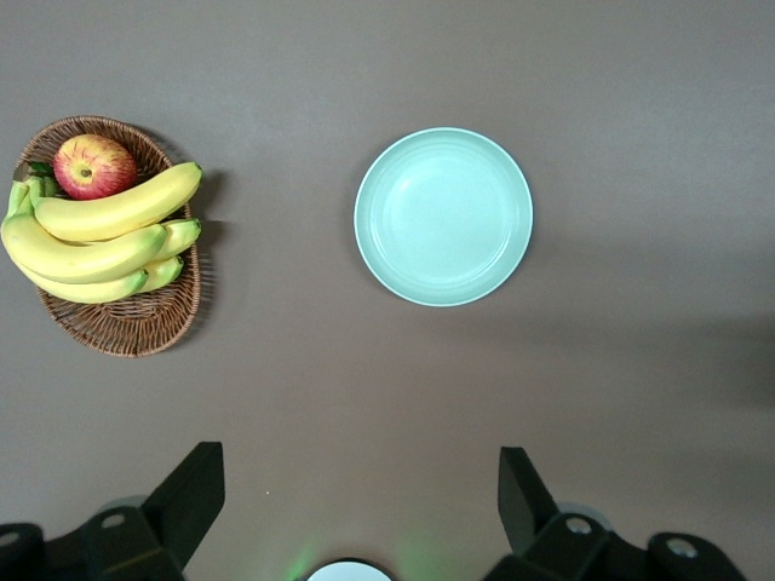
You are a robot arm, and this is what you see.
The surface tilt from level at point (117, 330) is 33 degrees.
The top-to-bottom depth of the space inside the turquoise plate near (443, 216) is 0.6 in.
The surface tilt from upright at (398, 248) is 82 degrees.
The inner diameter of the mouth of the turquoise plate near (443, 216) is 7.5 in.
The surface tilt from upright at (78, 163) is 80 degrees.
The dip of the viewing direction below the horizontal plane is 76 degrees.
